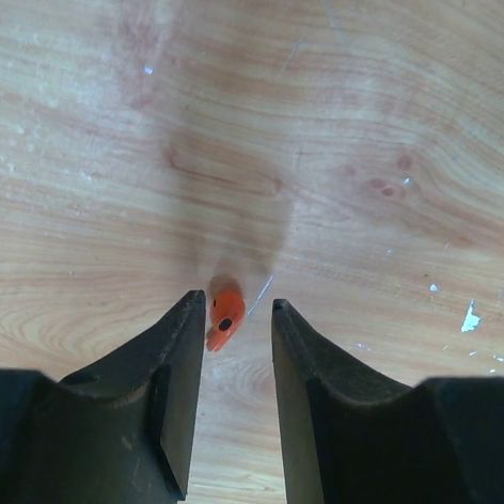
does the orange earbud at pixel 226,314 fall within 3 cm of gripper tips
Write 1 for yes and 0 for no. 1
